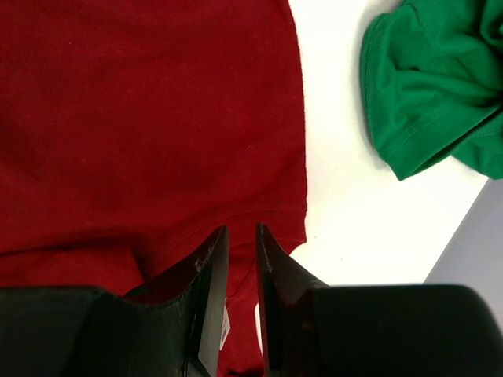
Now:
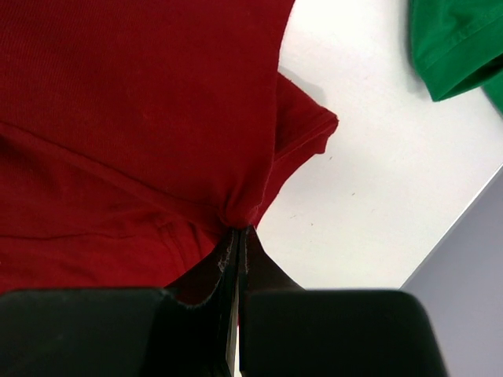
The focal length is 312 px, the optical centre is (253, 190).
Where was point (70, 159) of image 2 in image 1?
hidden
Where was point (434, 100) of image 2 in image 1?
[400, 180]
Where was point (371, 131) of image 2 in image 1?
[348, 207]
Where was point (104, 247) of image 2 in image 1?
hidden
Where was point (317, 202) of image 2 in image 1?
hidden
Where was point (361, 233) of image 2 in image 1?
hidden
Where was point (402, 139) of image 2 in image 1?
[378, 206]
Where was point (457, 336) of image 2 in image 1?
hidden
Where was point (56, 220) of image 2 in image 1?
hidden
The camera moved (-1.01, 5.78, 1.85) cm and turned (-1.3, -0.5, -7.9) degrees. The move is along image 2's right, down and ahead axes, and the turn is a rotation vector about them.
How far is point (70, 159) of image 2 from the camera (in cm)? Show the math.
Match in image 1: hidden, so can't triangulate
Depth by eye ~ 14.7 cm
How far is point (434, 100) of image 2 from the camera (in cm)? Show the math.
Match in image 1: (400, 180)
Lens distortion: small
With the camera's turn undone = (400, 180) rotated by (1.3, 0.5, 7.9) degrees = (404, 193)
Parallax in y = 193 - 100 = 93 px
Pixels from centre = 193 - 190 = 3 px
Depth = (focal length * move down - pixels from centre * move ahead) / parallax = (312 * 5.78 - 3 * 1.85) / 93 = (1803.36 - 5.55) / 93 = 1797.81 / 93 = 19.3 cm
